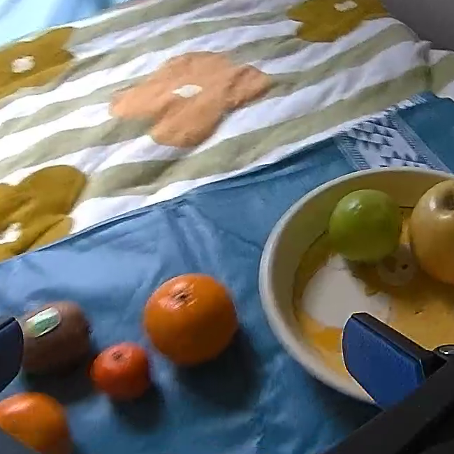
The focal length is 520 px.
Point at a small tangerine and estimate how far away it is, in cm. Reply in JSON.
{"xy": [121, 370], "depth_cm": 32.3}
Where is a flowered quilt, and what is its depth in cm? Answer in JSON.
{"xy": [66, 109], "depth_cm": 100.4}
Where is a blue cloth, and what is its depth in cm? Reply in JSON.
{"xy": [206, 417], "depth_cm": 31.3}
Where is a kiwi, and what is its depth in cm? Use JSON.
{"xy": [55, 336], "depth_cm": 34.8}
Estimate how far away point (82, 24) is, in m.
1.256
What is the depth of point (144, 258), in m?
0.427
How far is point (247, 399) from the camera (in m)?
0.315
